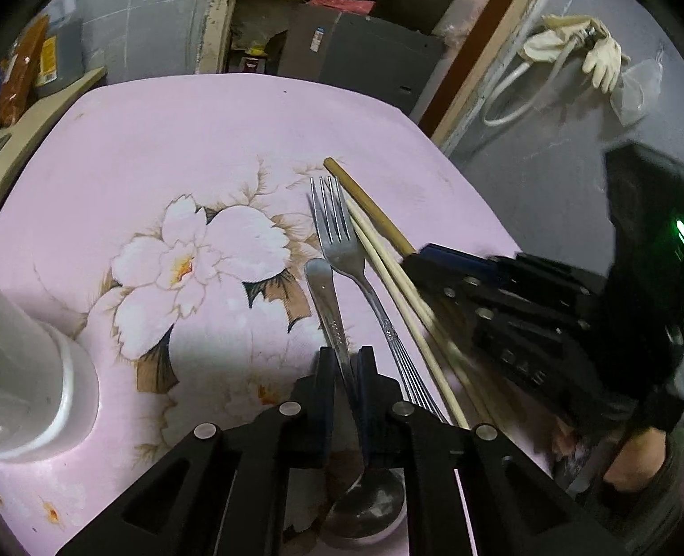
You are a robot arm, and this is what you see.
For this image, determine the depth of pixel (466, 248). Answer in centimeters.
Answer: Looks like 20.1 centimeters.
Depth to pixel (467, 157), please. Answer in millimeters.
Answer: About 811 millimeters from the camera.
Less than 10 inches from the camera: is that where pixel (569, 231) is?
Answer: no
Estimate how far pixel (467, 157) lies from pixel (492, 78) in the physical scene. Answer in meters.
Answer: Roughly 0.311 meters.
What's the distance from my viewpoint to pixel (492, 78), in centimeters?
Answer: Roughly 55.0 centimeters from the viewpoint.
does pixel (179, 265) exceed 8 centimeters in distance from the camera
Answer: yes
